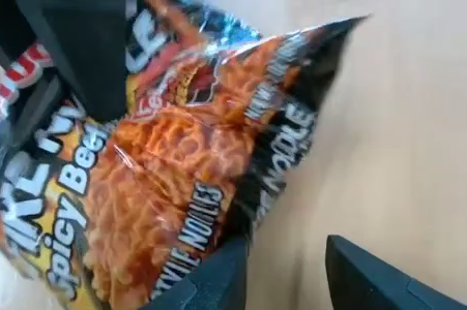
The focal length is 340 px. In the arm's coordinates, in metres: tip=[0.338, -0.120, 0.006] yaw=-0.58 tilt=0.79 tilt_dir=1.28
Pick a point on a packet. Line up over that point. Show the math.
Packet: at (108, 202)
Where the gripper would land: (295, 258)
Error right in the picture ≈ -0.051 m
Error up in the picture ≈ 0.013 m
Picture right, in the arm's axes = (cos(yaw), sin(yaw)) = (cos(-0.58), sin(-0.58)) = (0.836, -0.548)
Picture up, in the arm's axes = (-sin(yaw), cos(yaw)) = (0.548, 0.836)
Move = error right × picture right + error up × picture up = -0.051 × (0.836, -0.548) + 0.013 × (0.548, 0.836) = (-0.036, 0.039) m
New position = tip + move = (0.338, -0.120) + (-0.036, 0.039) = (0.302, -0.081) m
Length of the move = √((-0.036)² + 0.039²) = 0.053 m
Lined up to begin with (within 0.02 m)? 0.053 ≥ 0.02, so no
